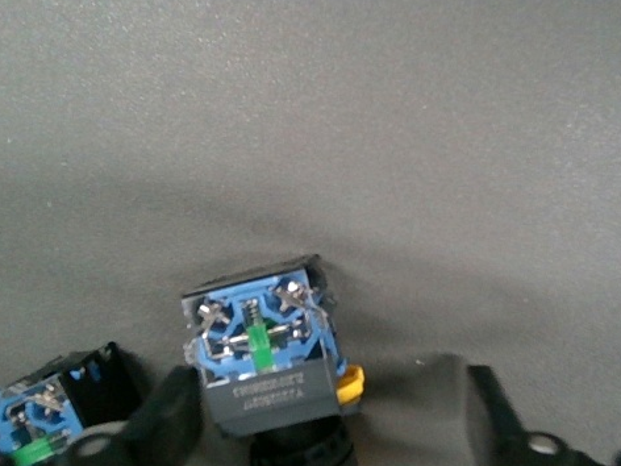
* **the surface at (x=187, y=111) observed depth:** 157 mm
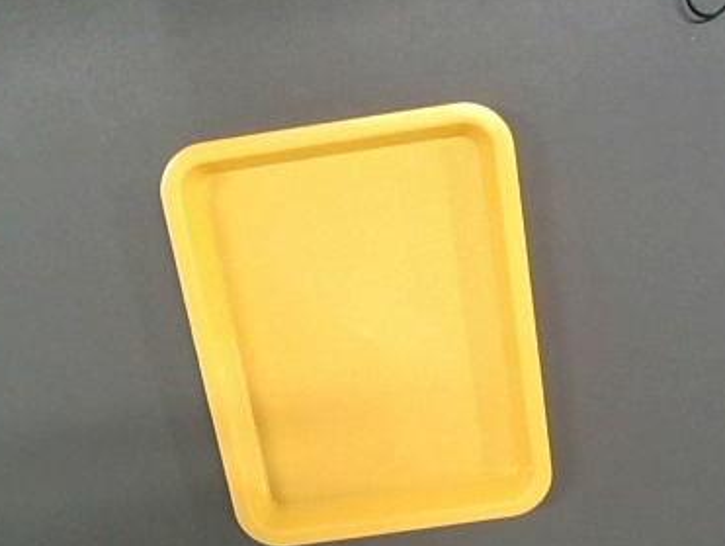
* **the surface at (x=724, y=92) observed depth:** 566 mm
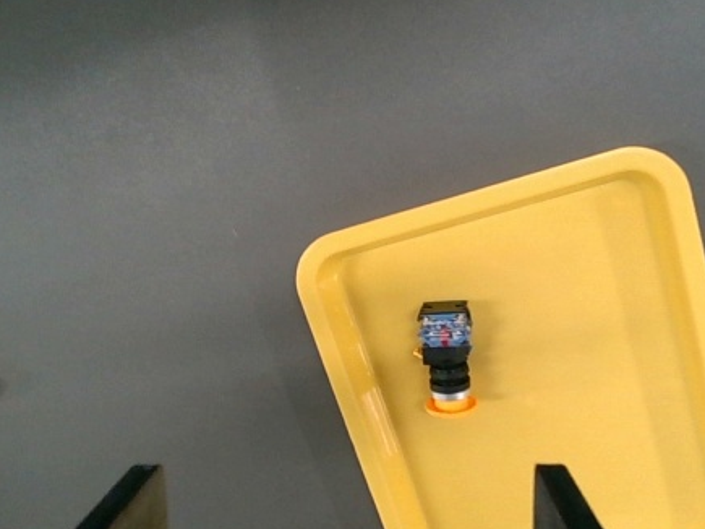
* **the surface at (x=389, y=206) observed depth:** 449 mm
